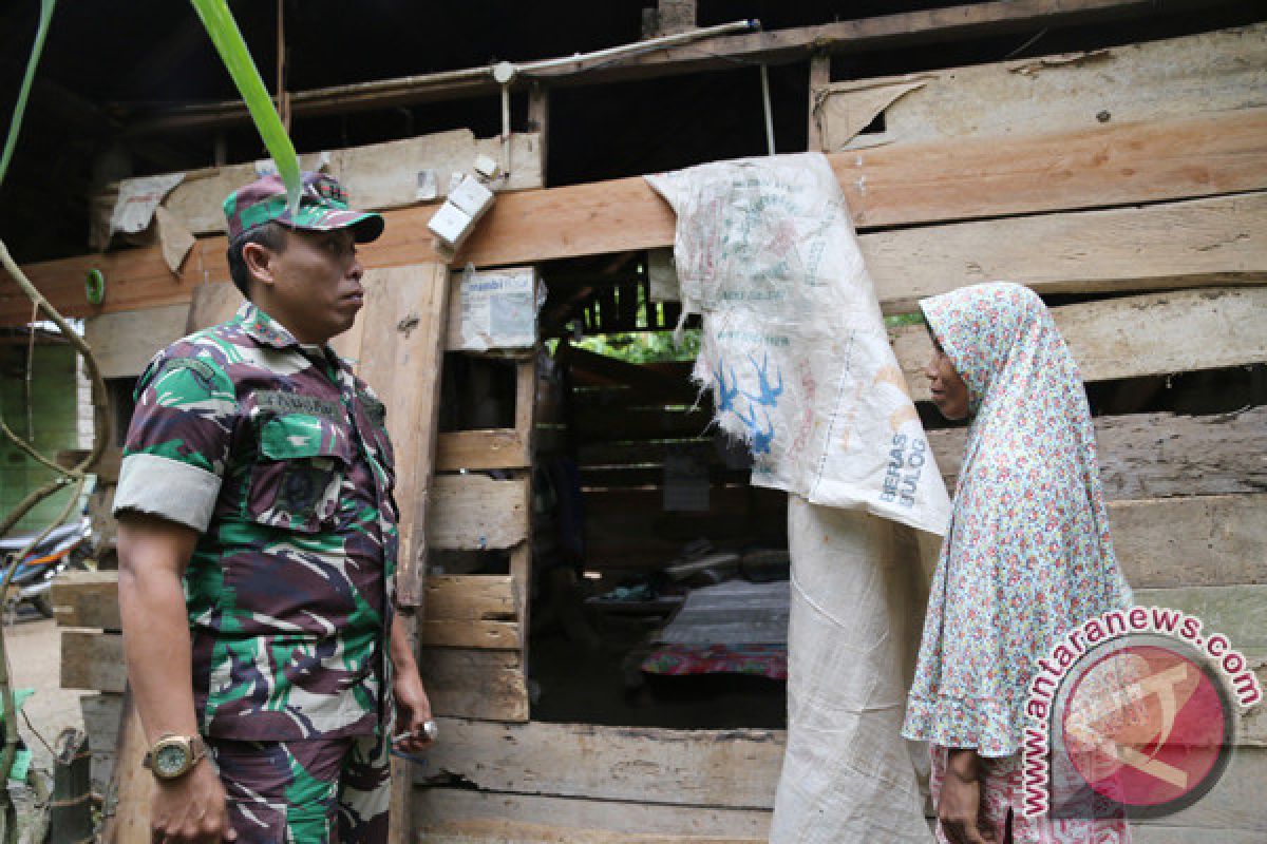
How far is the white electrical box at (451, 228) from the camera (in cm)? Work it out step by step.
Edges: (460, 209), (439, 242)
Actual span ≈ 14.7 cm
Span in the image = sqrt((460 - 439)^2 + (242 - 209)^2) = 39 px
Focal length ≈ 770 px
Distance from the camera = focal length * actual span / span in the image = 770 * 14.7 / 39 = 290.2 cm
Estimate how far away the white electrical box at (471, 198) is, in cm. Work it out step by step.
Edges: (455, 185), (488, 208)
Actual span ≈ 15.3 cm
Span in the image = sqrt((488 - 455)^2 + (208 - 185)^2) = 40 px
Distance from the camera = focal length * actual span / span in the image = 770 * 15.3 / 40 = 294.5 cm
